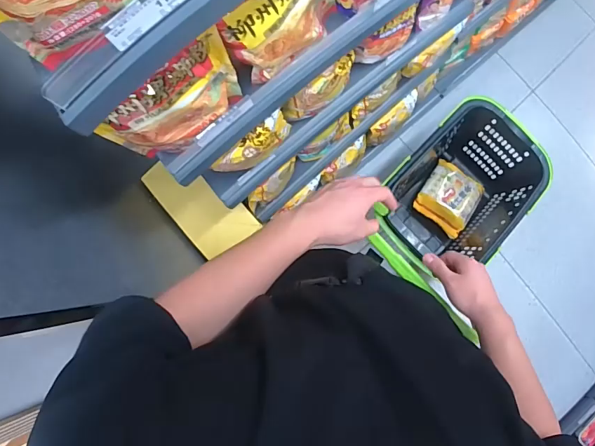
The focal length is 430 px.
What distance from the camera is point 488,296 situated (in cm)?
60.1

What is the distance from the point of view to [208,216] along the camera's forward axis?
3.877 ft

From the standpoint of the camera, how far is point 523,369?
0.523 metres

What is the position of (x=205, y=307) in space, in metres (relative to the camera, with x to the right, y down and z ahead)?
(-0.104, 0.096, 0.471)

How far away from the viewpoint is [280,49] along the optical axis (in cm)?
53.0

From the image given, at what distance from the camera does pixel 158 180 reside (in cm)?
115.4

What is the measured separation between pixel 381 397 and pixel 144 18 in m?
0.354

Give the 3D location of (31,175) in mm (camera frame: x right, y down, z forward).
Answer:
(-502, -76, 695)

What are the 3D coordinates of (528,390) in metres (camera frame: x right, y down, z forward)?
(0.304, 0.236, 0.493)

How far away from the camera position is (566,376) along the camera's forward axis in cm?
147.6

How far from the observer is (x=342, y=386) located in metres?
0.283

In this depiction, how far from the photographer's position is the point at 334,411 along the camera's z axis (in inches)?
10.19

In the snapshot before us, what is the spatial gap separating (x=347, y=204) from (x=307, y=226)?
66 mm

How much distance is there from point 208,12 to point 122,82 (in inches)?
4.02

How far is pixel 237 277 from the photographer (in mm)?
503
